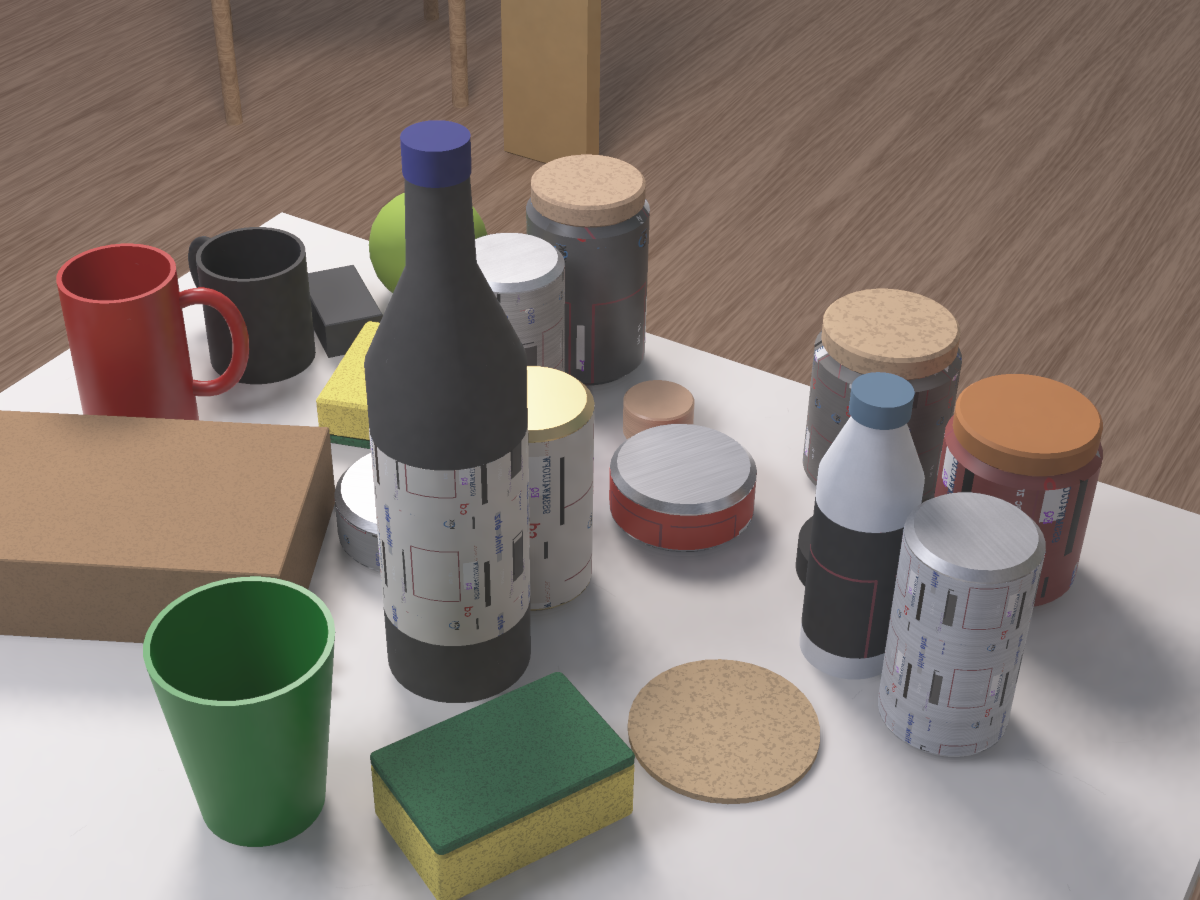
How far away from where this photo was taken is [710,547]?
98.4 centimetres

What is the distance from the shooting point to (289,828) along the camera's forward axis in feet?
2.652

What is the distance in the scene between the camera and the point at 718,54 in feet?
10.267

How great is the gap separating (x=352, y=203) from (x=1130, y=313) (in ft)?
3.825

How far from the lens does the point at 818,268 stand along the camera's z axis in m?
2.523

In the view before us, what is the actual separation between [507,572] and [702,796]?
0.473 feet

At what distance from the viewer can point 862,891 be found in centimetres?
79.4

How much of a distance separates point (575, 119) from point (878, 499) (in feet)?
6.373

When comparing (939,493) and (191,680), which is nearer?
(191,680)

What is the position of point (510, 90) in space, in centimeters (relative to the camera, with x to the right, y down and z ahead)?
(-14.1, -56.8, 273.2)

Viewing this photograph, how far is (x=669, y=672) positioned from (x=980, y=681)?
16.4cm

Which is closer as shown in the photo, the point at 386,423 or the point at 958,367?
the point at 386,423

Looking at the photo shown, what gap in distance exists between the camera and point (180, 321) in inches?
40.44

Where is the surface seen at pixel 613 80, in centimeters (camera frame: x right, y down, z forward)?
(2.4, -64.8, 303.4)

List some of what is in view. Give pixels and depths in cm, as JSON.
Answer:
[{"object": "jar", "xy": [1029, 461], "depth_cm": 88.9}, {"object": "box", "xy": [340, 307], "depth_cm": 114.5}]

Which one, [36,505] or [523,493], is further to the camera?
[36,505]

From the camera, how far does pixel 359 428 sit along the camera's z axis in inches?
41.47

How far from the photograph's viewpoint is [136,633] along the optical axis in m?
0.915
